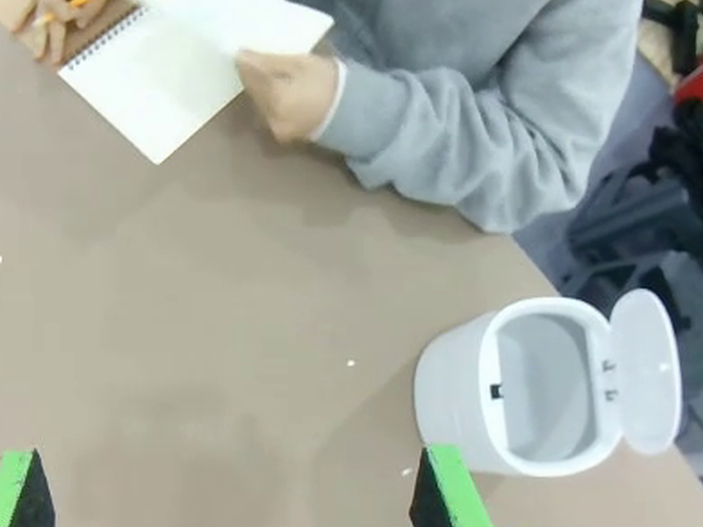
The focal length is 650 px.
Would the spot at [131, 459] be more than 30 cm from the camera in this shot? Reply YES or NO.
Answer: YES
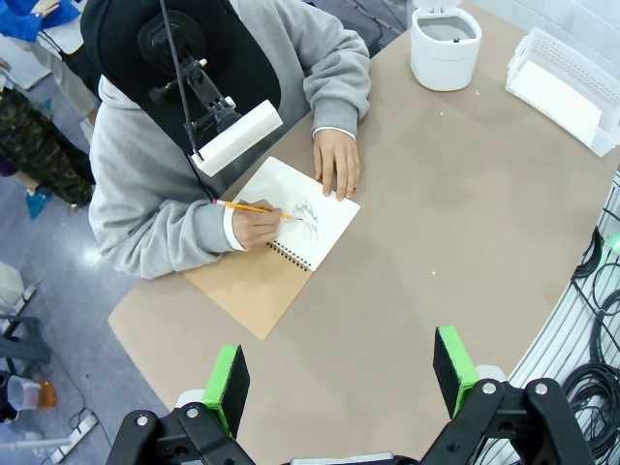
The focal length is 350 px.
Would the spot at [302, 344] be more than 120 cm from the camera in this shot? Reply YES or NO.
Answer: NO
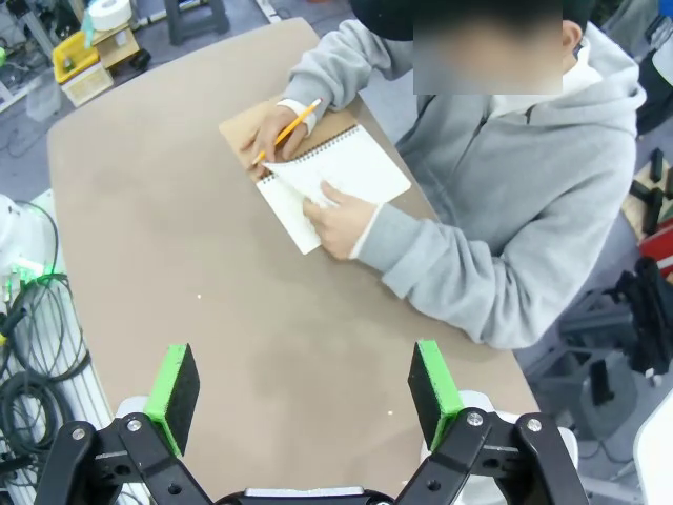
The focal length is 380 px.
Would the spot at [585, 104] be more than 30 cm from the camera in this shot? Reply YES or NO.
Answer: YES
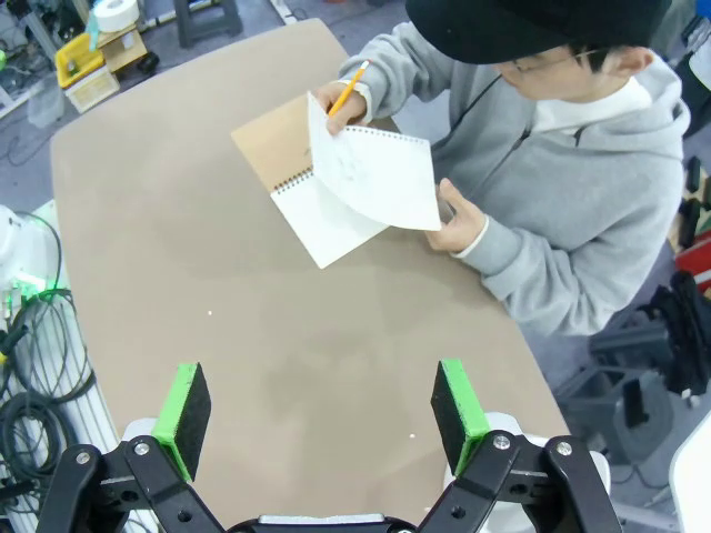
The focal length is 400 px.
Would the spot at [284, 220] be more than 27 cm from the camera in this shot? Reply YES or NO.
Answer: YES
